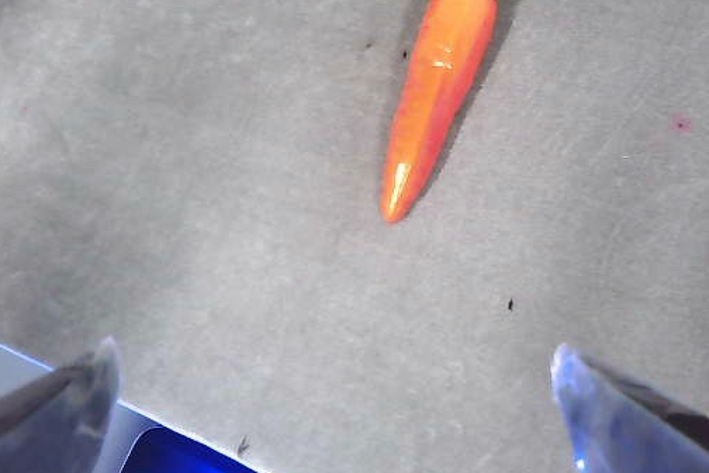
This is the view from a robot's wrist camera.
[request] How far is the carrot at pixel x=438, y=79 laterally from where the fingertips are, in centimeters?
[reply] 5.3cm to the right
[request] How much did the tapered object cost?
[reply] The photo can't tell us its price.
[request] Do the fingers need to come up or go down in the wrist cam's view to aim at the carrot at pixel x=438, y=79?
[reply] up
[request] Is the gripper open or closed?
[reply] The gripper is open.
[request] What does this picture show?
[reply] A robot gripper's two fingers are above a grey surface with a shiny, tapered orange object on it, and part of a blue object shows at the bottom left.
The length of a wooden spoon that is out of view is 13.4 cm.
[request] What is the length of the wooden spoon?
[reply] 13.4 cm
